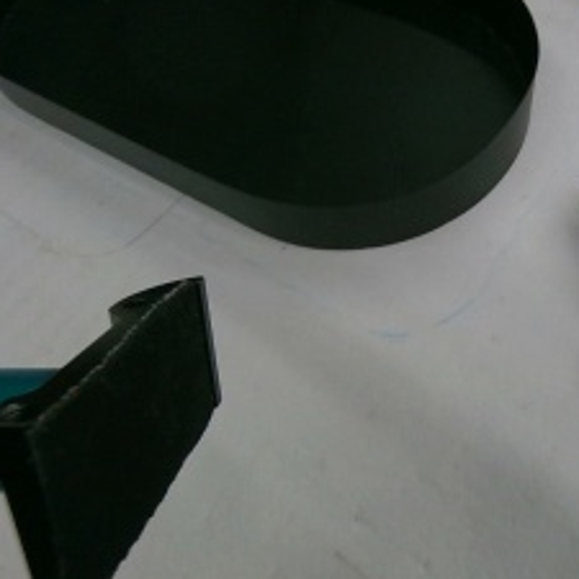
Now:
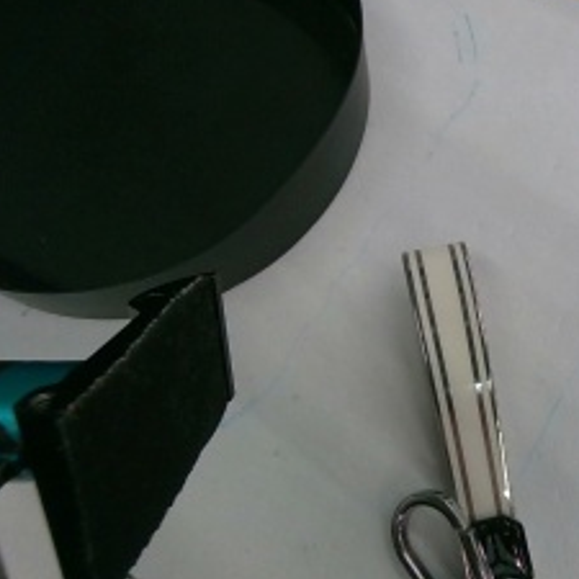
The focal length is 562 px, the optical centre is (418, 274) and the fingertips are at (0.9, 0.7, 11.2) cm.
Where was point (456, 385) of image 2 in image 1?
out of view
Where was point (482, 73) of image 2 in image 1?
out of view
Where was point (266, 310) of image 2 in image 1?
[470, 241]
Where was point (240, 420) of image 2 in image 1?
[461, 316]
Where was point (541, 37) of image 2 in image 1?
out of view
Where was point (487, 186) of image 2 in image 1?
out of view
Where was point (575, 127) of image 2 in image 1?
out of view
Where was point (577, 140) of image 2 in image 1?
out of view
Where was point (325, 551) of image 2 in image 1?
[541, 406]
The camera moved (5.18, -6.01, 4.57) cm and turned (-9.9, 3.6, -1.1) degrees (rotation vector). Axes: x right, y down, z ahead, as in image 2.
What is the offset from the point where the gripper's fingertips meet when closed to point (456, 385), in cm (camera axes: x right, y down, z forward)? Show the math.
Same point in image 1: out of view, so can't triangulate
Depth by eye: about 13.9 cm
Right of the camera = (x - centre x) * depth / focal length = (456 - 418) * 13.9 / 562 = 0.9 cm
Down from the camera = (y - centre y) * depth / focal length = (385 - 274) * 13.9 / 562 = 2.7 cm
From the fingertips = (right, down, depth) - fingertips = (0.9, 2.7, 13.9) - (0.9, 0.7, 11.2) = (0.0, 2.0, 2.7) cm
Would closing now pinch that exact spot? no
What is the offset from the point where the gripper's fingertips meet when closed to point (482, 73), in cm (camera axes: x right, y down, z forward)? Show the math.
Same point in image 1: out of view, so can't triangulate
Depth by eye: about 18.9 cm
Right of the camera = (x - centre x) * depth / focal length = (482 - 418) * 18.9 / 562 = 2.2 cm
Down from the camera = (y - centre y) * depth / focal length = (73 - 274) * 18.9 / 562 = -6.8 cm
From the fingertips = (right, down, depth) - fingertips = (2.2, -6.8, 18.9) - (0.9, 0.7, 11.2) = (1.3, -7.5, 7.7) cm
Would closing now pinch that exact spot? no
